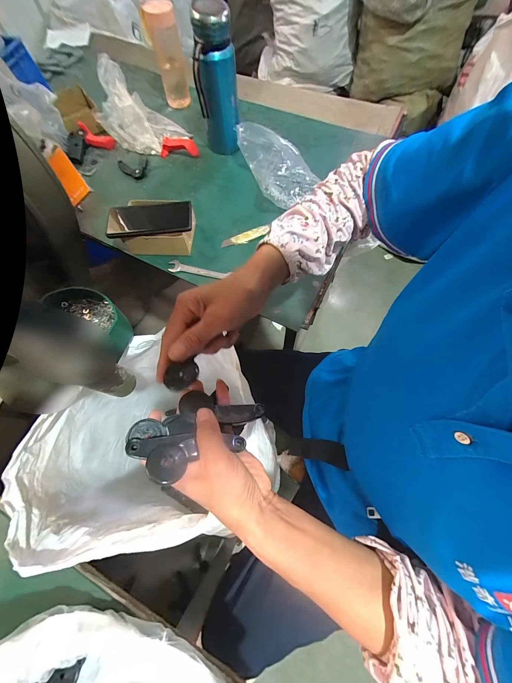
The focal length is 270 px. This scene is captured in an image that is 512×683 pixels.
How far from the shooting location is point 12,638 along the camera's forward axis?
0.268 m

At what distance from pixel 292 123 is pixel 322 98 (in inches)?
7.53

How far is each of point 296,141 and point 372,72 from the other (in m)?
1.107

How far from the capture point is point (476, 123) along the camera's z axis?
0.197 meters

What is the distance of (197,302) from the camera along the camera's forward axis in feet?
0.848

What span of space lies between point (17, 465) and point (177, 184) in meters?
0.605

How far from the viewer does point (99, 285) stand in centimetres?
120.8

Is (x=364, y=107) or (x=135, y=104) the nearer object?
(x=135, y=104)

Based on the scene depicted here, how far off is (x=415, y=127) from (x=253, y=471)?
1.755m

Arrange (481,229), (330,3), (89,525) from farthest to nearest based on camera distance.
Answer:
(330,3)
(89,525)
(481,229)

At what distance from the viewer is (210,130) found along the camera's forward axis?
62.4cm

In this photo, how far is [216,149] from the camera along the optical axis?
2.201ft

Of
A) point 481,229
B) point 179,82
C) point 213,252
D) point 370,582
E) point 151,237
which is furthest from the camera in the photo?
point 179,82

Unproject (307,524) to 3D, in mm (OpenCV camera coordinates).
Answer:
(49, 174, 256)

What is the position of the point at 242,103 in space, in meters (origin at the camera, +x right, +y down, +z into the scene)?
(-0.038, -0.646, 0.732)

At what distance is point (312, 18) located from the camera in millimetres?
1302

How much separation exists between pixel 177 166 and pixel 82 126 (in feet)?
0.648

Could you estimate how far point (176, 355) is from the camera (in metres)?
0.253

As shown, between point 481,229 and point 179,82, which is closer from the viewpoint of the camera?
point 481,229

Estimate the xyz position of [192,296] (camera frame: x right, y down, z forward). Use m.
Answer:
(-0.061, -0.043, 0.258)

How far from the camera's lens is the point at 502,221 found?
0.178m

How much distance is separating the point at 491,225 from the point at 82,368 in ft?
1.286
